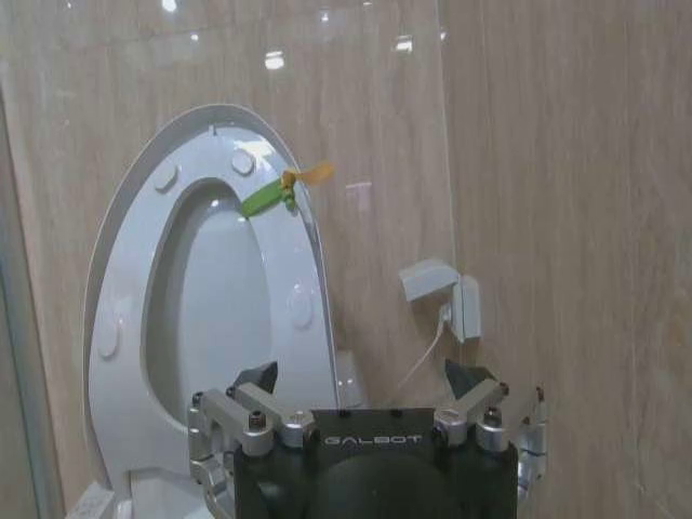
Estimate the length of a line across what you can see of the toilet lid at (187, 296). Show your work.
True size ≈ 38.0 cm
Endpoints: (84, 309), (324, 279)
Size in pixels = sqrt((324 - 84)^2 + (309 - 279)^2) = 242 px
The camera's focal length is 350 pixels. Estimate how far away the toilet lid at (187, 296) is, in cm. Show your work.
Depth = focal length * true size / size in pixels = 350 * 38.0 / 242 = 55.0 cm
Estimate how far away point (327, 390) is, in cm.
51.1
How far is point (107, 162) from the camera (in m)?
0.86
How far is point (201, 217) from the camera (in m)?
0.60
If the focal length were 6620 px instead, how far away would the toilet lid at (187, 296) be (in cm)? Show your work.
Depth = focal length * true size / size in pixels = 6620 * 38.0 / 242 = 1039.5 cm
